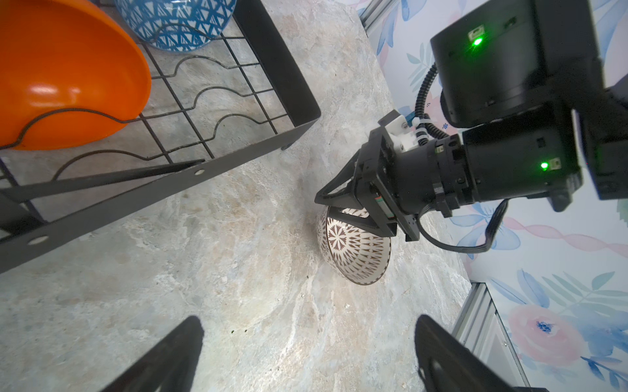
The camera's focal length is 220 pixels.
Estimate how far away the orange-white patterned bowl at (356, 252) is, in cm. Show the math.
Actual size ≈ 10.2 cm
Opposite edges: (317, 233), (386, 267)
Apparent size = √((386 − 317)² + (267 − 233)²) = 77 px
Depth = focal length × actual size / apparent size = 220 × 10.2 / 77 = 29.1 cm
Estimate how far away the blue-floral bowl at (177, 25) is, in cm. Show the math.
Actual size ≈ 9.7 cm
Opposite edges: (129, 25), (225, 25)
Apparent size = 225 − 129 = 96 px
Depth = focal length × actual size / apparent size = 220 × 9.7 / 96 = 22.2 cm
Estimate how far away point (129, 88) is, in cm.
17.6
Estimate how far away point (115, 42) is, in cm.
14.7
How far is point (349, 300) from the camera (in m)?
0.311
